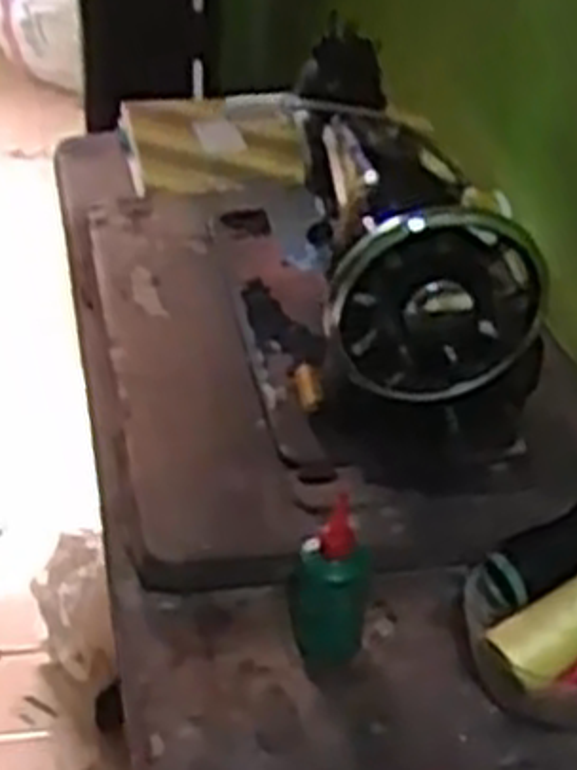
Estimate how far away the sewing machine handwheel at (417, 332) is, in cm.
91.1
